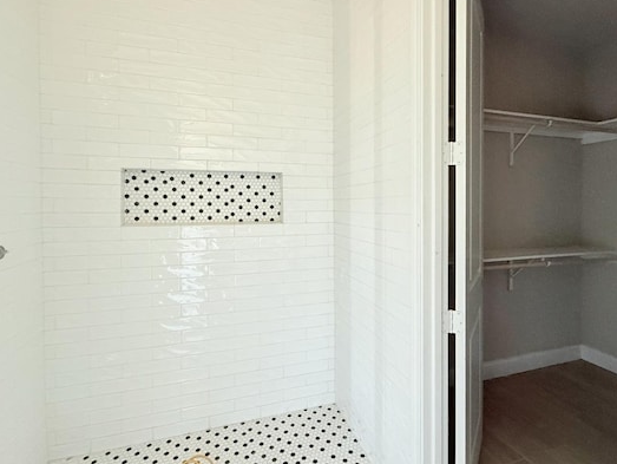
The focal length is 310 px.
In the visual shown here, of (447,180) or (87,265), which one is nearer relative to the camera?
(447,180)

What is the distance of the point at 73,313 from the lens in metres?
1.73

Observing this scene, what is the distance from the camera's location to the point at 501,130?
7.21 ft

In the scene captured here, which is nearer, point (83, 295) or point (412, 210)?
point (412, 210)

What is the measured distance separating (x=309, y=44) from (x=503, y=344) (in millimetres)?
2666

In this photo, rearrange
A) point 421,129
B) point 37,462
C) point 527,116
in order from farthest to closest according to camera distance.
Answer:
point 527,116 > point 37,462 > point 421,129

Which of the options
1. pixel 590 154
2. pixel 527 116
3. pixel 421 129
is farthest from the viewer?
pixel 590 154

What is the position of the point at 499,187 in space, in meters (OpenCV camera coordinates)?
(1.48, -0.35, 2.33)

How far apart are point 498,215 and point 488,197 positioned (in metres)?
0.17

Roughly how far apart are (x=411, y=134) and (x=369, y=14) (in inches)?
31.9

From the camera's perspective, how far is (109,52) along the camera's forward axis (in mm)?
1682

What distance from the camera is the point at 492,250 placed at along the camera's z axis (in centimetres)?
229

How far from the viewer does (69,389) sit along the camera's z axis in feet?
5.74

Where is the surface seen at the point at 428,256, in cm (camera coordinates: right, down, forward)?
(46, 9, 118)

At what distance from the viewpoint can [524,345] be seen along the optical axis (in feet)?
8.25

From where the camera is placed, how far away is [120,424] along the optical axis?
6.01 feet

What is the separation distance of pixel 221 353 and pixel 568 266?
9.31 feet

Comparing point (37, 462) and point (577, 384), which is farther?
point (577, 384)

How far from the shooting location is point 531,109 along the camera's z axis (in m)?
2.38

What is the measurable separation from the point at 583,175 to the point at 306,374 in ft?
9.03

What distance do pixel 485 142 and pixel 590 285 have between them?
1542mm

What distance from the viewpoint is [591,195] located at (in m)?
2.46

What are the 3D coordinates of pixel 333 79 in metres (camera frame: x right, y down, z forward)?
(0.17, -1.02, 2.02)
